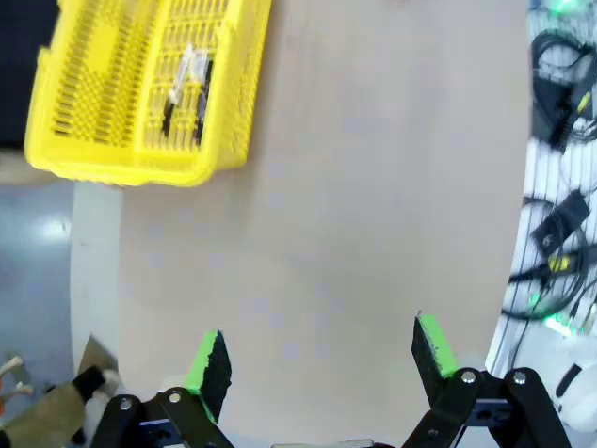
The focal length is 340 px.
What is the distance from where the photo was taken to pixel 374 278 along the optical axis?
45.0cm

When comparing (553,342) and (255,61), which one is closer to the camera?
(255,61)

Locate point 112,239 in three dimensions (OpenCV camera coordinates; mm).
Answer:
(-918, 70, 1507)

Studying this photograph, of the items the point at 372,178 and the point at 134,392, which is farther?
the point at 134,392

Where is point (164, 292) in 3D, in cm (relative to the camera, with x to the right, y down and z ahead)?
(-21.3, 10.7, 50.2)

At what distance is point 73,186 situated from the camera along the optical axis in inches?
61.72

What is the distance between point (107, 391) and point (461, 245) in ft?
6.479

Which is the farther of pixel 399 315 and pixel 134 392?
pixel 134 392

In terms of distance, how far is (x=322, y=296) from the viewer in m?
0.462

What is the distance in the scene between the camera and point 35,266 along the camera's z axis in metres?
1.651

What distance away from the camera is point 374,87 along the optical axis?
434mm

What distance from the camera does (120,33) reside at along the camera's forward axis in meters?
0.395

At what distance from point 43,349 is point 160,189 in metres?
2.064

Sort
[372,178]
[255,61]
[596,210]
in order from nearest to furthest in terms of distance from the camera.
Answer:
[255,61] → [372,178] → [596,210]

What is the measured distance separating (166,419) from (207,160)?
22.2cm

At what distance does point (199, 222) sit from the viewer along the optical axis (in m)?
0.487

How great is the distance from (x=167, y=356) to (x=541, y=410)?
0.551 m

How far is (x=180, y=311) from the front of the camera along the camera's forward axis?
0.499 meters

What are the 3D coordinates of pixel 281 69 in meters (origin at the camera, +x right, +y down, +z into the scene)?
(-0.025, -0.222, 0.453)

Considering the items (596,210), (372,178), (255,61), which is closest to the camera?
(255,61)

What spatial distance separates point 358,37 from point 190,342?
1.725 ft

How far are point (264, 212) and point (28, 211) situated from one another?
2.024 m

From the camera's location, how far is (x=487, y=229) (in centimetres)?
42.0
